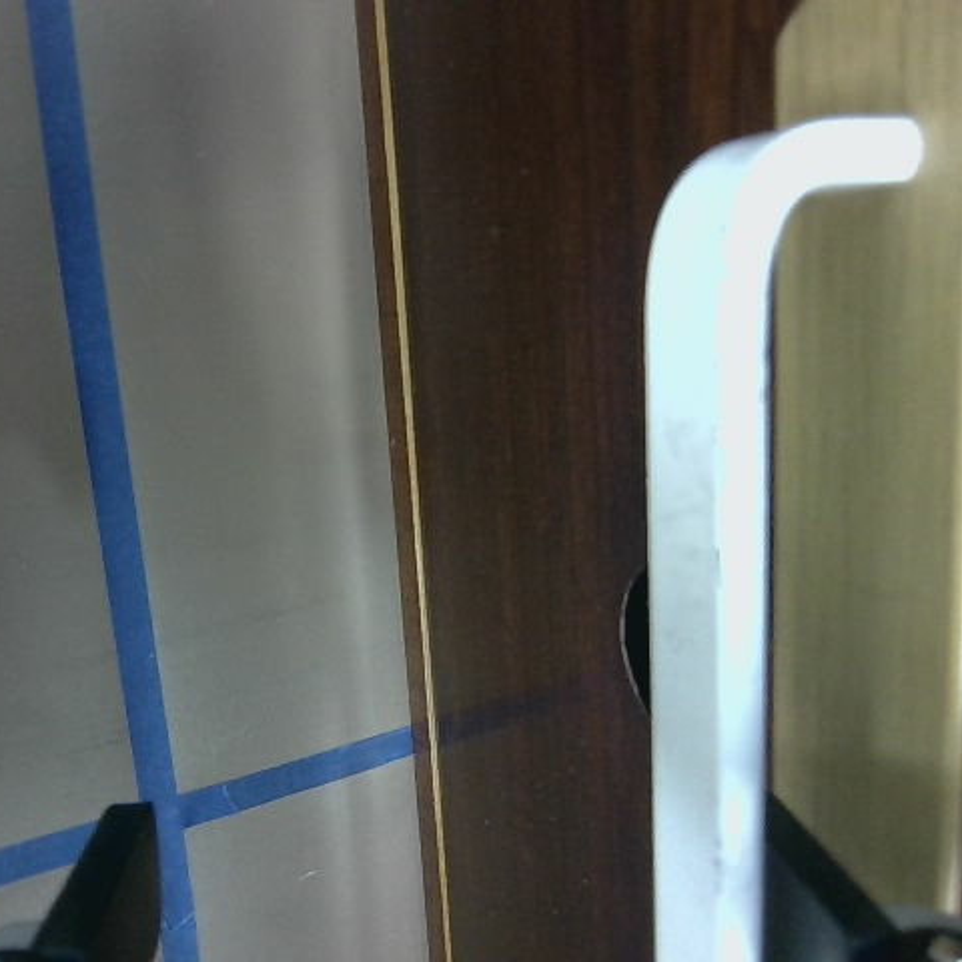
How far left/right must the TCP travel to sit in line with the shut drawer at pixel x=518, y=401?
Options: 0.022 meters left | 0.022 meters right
0.022 meters right
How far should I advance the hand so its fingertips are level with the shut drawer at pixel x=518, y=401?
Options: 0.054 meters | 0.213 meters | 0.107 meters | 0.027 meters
0.054 meters
